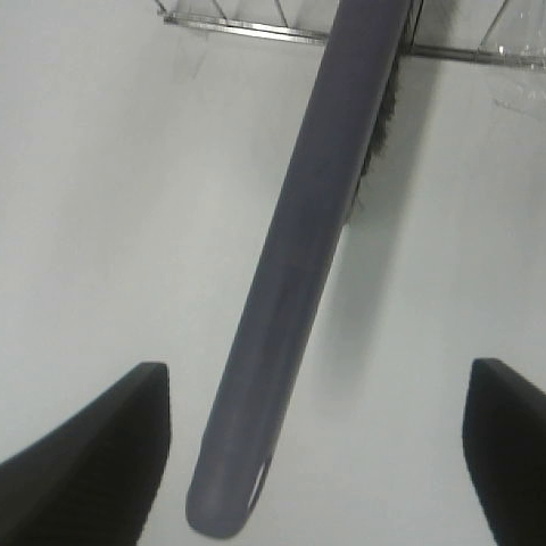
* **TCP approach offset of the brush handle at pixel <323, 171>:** 11 cm.
